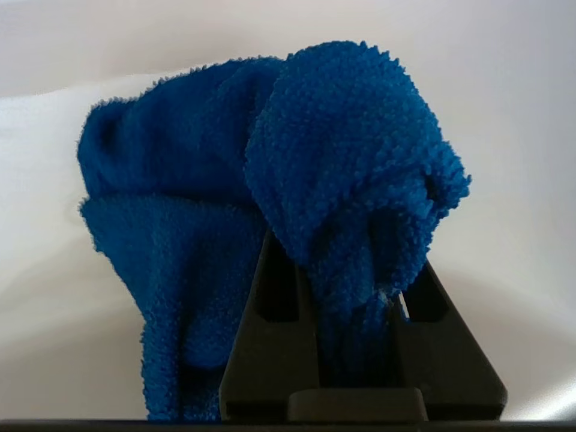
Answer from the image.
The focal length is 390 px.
The z-distance from the camera to the spot at pixel <42, 77> is 18.1 cm.
Looking through the camera, the spot at pixel <9, 37> is about 17.4 cm away.
The spot at pixel <405, 342> lies at roughly 8.2 cm from the camera.
The spot at pixel <131, 221> is at a depth of 14.2 cm.
Between the spot at pixel <117, 205> and the spot at pixel <274, 33>, the one lying at greater depth is the spot at pixel <274, 33>.
From the look of it, the spot at pixel <107, 44> is 18.3 cm from the camera.
